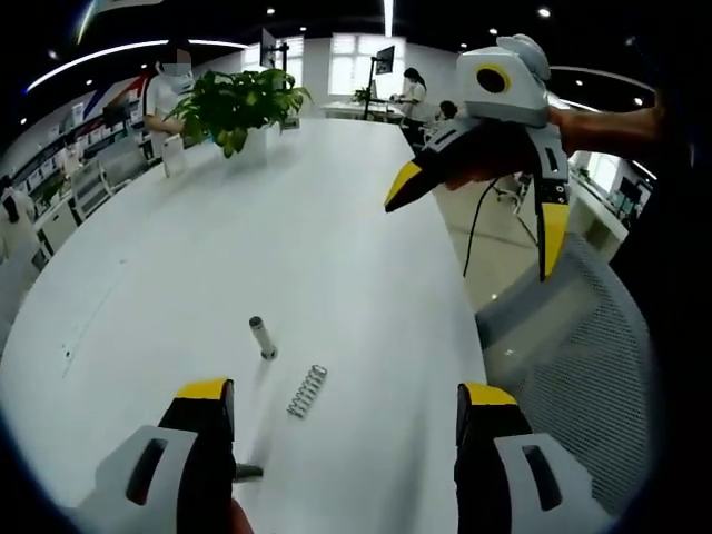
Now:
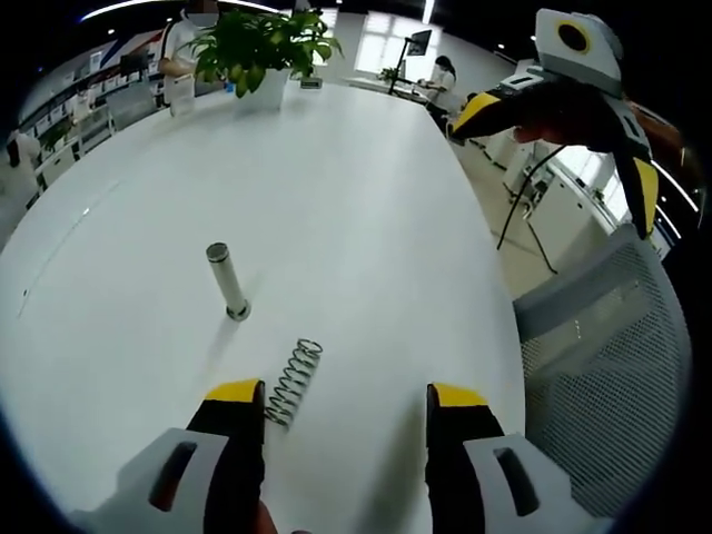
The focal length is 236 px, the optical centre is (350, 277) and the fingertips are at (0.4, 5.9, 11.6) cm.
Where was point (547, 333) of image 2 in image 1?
[507, 335]
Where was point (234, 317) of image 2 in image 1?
[267, 358]
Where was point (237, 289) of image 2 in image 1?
[268, 339]
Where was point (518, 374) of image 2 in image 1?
[481, 377]
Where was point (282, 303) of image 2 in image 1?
[297, 344]
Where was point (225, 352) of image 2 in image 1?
[263, 385]
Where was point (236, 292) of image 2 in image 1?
[267, 341]
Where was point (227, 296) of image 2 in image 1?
[262, 344]
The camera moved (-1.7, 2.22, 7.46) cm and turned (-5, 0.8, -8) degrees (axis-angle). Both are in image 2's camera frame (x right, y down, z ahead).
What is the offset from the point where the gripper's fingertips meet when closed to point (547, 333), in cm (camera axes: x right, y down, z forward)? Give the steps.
Match in image 1: (507, 335)
Lens distortion: too large to triangulate
Depth ≈ 16.8 cm
Right of the camera ≈ 19.6 cm
Down from the camera ≈ 5.5 cm
Offset = (right, down, depth) - fingertips = (19.6, 5.5, 16.8) - (0.4, 5.9, 11.6) = (19.2, -0.4, 5.2) cm
Would closing now pinch that exact spot? no
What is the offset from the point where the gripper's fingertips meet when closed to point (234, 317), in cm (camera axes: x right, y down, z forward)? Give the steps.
Match in image 1: (267, 358)
Lens distortion: small
With the camera's turn undone = (267, 358) rotated by (5, -0.8, 8) degrees = (256, 324)
Shift in x = 256 - 234 = 22 px
Pixels from centre = 256 - 350 = -94 px
Depth = (focal length · move right - pixels from centre · move ahead) / shift = (236 · (-1.7) - (-94) · 7.46) / 22 = (-401.2 - (-701.24)) / 22 = 300.04 / 22 = 13.6 cm
Right of the camera ≈ -7.4 cm
Down from the camera ≈ 2.6 cm
Offset = (right, down, depth) - fingertips = (-7.4, 2.6, 13.6) - (0.4, 5.9, 11.6) = (-7.8, -3.3, 2.0) cm
Would closing now pinch that exact spot? no
